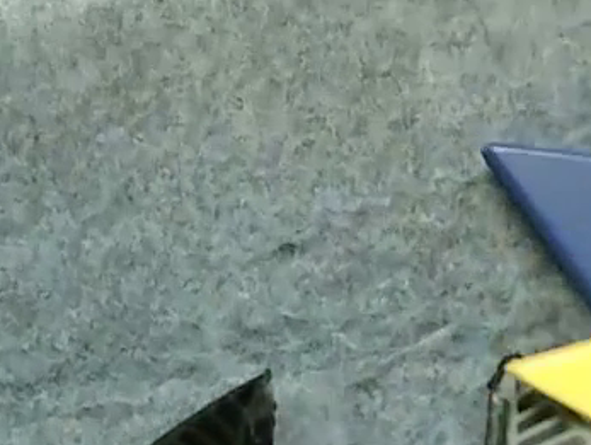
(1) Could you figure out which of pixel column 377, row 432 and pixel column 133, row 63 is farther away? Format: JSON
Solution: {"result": "pixel column 133, row 63"}
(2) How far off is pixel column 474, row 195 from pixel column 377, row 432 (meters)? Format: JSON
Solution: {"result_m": 0.043}
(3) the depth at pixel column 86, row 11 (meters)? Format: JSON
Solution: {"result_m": 0.158}
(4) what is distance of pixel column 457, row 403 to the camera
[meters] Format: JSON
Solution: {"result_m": 0.125}
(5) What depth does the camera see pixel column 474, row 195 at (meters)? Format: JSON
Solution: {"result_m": 0.129}
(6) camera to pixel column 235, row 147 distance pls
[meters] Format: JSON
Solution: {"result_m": 0.144}
